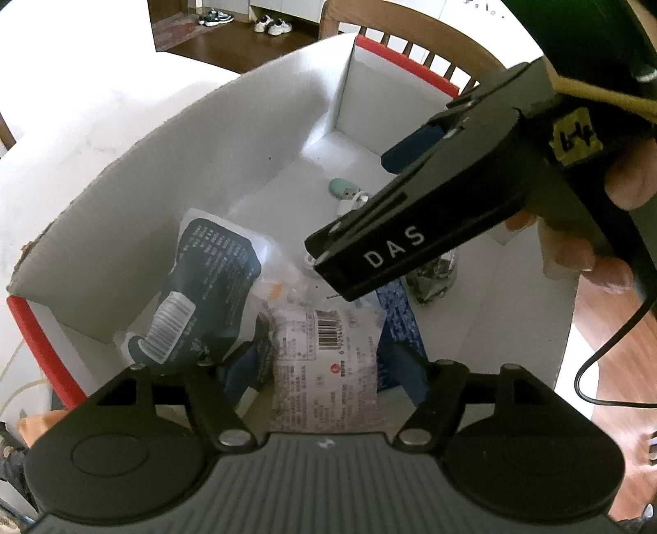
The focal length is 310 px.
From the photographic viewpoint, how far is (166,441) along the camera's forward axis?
5.5 centimetres

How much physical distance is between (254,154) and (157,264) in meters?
0.11

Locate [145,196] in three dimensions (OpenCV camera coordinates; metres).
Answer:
(-0.099, -0.046, 0.154)

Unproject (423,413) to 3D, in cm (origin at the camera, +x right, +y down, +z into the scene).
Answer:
(2.5, 3.3, 6.9)

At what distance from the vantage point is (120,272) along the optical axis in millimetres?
163

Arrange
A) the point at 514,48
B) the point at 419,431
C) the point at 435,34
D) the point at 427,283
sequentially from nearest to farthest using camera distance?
1. the point at 419,431
2. the point at 427,283
3. the point at 435,34
4. the point at 514,48

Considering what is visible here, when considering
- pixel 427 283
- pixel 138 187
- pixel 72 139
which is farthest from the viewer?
pixel 72 139

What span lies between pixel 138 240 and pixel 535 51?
5.829ft

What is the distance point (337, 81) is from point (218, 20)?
2.42 metres

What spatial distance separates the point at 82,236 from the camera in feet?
0.41

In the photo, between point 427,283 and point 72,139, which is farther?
point 72,139

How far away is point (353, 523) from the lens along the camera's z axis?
0.04m

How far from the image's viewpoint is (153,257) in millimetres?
186

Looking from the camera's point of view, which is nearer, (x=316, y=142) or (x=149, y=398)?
(x=149, y=398)

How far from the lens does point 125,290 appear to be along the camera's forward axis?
17.5 cm

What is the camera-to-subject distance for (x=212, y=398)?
0.254 ft

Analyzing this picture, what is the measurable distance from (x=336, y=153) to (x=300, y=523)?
29.5 cm

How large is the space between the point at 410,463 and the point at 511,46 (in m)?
1.79

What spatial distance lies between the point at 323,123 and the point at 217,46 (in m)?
2.02

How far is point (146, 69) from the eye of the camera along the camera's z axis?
0.35 metres

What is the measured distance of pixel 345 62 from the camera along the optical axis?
0.24 m

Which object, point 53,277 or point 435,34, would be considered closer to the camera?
point 53,277

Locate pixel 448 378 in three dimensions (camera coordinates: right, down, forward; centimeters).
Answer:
(3.9, 3.1, 8.7)
